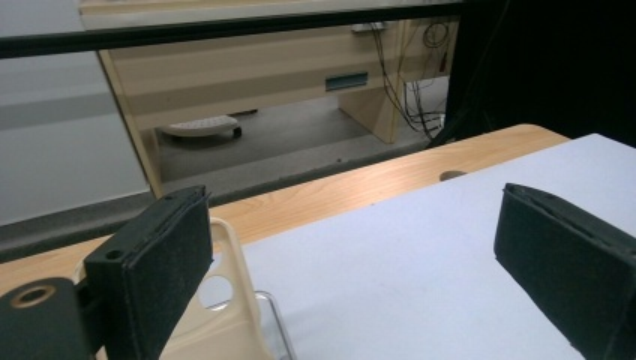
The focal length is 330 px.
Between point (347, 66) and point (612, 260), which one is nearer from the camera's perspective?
point (612, 260)

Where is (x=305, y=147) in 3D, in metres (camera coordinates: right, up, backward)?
(-0.073, 0.170, -1.746)

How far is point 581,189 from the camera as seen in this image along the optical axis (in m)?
0.381

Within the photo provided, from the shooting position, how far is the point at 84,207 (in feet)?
4.191

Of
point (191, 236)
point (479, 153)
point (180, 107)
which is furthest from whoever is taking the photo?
point (180, 107)

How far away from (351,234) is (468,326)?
12.7cm

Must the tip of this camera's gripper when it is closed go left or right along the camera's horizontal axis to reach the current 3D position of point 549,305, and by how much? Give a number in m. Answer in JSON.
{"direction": "right", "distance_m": 0.045}

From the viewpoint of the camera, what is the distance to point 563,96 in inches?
50.27

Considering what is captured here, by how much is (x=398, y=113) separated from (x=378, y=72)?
0.264 metres

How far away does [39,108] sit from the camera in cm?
103.2

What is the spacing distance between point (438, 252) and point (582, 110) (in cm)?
131.9

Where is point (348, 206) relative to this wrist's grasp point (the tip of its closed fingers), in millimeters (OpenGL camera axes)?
(26, -24, -277)

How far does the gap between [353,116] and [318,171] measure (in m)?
0.645

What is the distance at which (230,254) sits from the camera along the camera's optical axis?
0.598 ft

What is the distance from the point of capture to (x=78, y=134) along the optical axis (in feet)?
3.646

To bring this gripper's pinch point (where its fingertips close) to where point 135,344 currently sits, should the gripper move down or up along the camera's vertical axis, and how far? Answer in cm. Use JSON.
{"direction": "down", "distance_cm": 2.3}

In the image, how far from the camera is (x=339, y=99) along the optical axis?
2.136 meters

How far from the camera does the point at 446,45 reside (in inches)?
62.61

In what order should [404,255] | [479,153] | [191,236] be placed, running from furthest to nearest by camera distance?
1. [479,153]
2. [404,255]
3. [191,236]

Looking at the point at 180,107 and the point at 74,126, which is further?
the point at 180,107

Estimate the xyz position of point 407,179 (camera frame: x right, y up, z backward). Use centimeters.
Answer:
(11.9, 0.0, -43.8)

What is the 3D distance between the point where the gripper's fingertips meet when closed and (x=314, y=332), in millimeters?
167

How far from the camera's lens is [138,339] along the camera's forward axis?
6.1 cm

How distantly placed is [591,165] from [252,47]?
1123 mm

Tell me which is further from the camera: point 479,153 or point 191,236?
point 479,153

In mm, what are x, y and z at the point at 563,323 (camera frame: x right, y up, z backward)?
(55, -32, -72)

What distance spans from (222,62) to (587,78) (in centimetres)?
134.6
